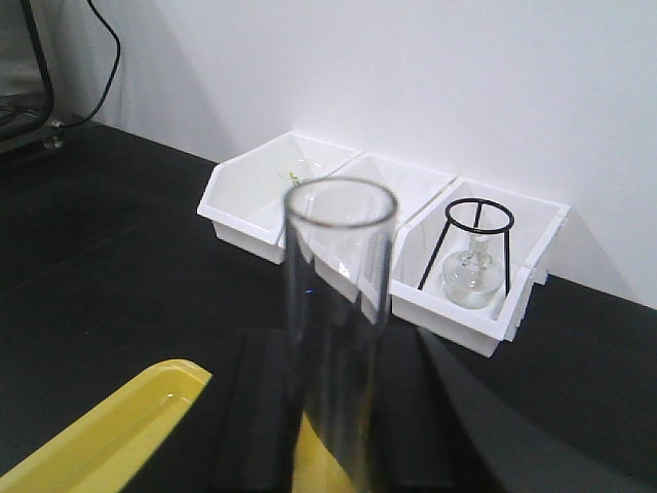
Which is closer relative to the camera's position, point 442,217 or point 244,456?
point 244,456

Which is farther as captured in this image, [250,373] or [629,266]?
[629,266]

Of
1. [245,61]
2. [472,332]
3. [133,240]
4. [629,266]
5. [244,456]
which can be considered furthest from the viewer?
[245,61]

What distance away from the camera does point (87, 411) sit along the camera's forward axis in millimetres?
532

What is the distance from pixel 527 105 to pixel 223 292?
18.58 inches

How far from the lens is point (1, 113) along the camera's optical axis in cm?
100.2

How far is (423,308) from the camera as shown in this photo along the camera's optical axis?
24.00 inches

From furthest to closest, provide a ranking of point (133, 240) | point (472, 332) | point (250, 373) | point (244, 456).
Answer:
point (133, 240) > point (472, 332) > point (250, 373) > point (244, 456)

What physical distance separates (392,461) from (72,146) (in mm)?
1210

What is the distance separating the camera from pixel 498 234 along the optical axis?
0.612 meters

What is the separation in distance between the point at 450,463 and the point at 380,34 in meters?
0.724

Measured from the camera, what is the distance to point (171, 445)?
79 millimetres

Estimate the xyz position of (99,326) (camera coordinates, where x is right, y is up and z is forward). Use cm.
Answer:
(-28.8, -12.0, 63.9)

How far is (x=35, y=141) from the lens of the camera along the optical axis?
42.08 inches

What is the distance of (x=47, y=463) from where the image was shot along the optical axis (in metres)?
0.452

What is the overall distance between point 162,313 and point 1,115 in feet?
2.103

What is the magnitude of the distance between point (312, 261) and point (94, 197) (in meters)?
0.934

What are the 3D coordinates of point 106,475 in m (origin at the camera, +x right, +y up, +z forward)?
(-0.205, -0.226, 0.472)

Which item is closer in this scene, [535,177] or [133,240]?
[535,177]

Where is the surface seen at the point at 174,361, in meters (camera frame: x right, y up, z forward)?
(-0.167, -0.141, 0.549)

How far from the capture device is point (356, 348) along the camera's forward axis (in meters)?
0.096

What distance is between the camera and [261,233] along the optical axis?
710 mm

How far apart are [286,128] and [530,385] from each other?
1.887ft
